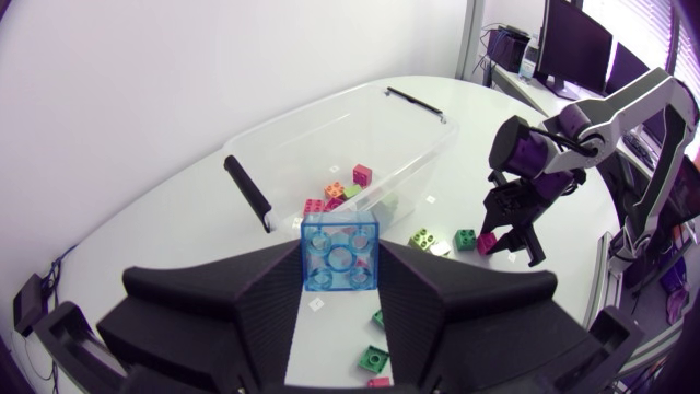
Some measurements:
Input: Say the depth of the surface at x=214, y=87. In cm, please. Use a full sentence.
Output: From where the picture was taken, the surface at x=214, y=87 is about 50.6 cm away.
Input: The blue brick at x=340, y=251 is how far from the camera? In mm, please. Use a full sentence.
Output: The camera is separated from the blue brick at x=340, y=251 by 99 mm.
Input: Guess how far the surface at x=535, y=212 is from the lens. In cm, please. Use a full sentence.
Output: The z-distance from the camera to the surface at x=535, y=212 is 25.5 cm.
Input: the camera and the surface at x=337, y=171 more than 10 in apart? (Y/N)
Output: Y
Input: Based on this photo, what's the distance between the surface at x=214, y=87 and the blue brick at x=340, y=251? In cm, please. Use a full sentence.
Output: The surface at x=214, y=87 and the blue brick at x=340, y=251 sit about 56.0 cm from each other.
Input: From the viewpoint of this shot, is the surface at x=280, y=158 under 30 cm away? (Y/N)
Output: N
